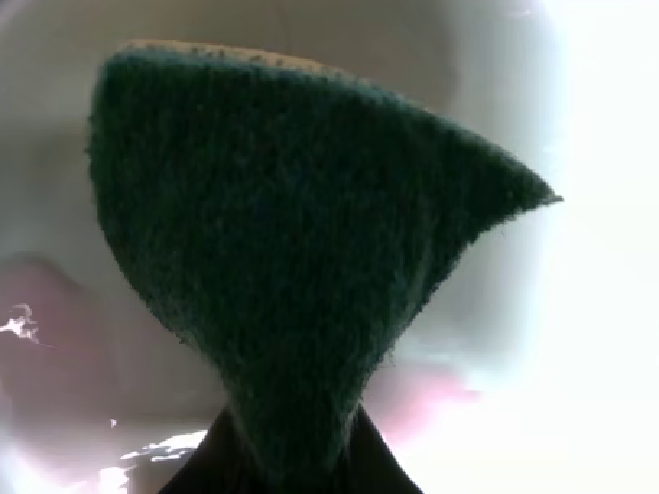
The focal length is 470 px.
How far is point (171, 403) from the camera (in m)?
0.10
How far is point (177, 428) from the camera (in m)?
0.10
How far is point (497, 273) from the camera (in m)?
0.11
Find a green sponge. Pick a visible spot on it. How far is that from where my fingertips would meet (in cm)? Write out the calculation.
Where the fingertips would meet: pixel (288, 400), depth ≈ 9.5 cm
Green sponge: pixel (299, 198), depth ≈ 6.4 cm
Forward = object depth − fingertip depth = 6.4 − 9.5 = -3.1 cm
Right of the fingertips ≈ 0.2 cm
Down from the fingertips ≈ -3.9 cm
Distance = √(forward² + right² + down²) = √((-3.1)² + 0.2² + (-3.9)²) = 5.0 cm
